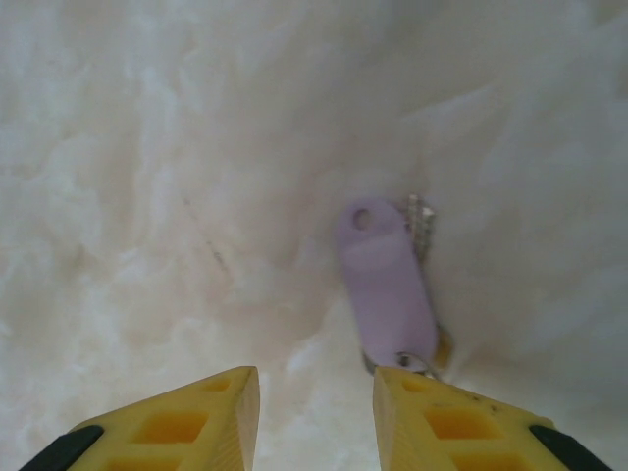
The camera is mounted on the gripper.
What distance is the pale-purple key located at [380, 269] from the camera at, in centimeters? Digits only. 10.8
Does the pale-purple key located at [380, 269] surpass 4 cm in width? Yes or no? no
